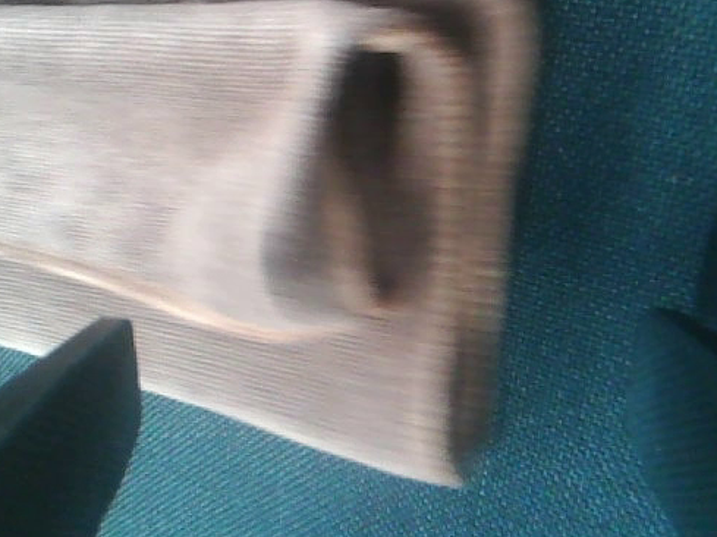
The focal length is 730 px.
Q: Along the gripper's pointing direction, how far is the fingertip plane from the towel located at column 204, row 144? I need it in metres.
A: Looks like 0.051 metres.
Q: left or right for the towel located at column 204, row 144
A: Left, I think.
